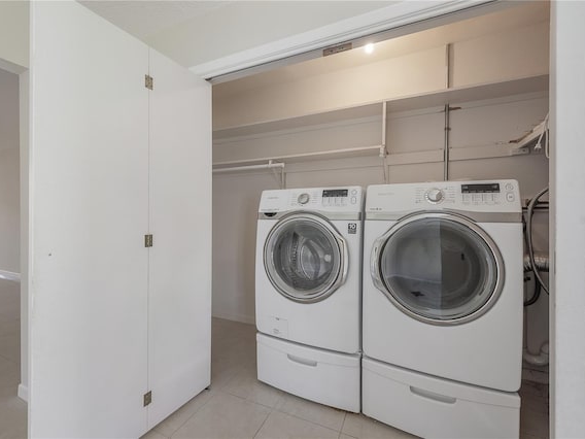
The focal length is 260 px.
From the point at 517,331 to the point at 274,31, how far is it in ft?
6.29

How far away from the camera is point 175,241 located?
1452mm

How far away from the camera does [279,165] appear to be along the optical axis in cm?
241

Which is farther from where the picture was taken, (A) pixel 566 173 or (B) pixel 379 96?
(B) pixel 379 96

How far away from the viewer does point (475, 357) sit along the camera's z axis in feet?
4.02

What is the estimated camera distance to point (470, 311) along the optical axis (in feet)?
4.07

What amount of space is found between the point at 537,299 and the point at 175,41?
3043 millimetres

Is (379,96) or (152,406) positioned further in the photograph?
(379,96)

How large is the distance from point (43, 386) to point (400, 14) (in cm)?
209

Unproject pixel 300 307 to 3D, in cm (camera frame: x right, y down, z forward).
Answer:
(5, 54, 160)

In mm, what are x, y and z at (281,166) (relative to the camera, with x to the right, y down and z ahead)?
(-106, -505, 2475)

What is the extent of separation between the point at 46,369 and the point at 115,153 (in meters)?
0.89

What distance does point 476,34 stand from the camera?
192cm

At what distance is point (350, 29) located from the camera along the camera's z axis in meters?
1.28

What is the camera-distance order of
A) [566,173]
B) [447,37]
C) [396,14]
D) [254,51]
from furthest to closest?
[447,37], [254,51], [396,14], [566,173]

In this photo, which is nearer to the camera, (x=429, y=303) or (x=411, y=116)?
(x=429, y=303)

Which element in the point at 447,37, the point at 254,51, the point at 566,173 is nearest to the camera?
the point at 566,173

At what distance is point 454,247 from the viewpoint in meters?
1.33

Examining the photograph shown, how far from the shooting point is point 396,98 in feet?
6.42

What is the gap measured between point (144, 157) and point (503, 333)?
6.14 ft

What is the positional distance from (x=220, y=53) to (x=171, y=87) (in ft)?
1.40

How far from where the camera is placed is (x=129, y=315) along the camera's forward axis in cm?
122

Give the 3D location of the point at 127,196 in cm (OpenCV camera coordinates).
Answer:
(-78, -11, 121)
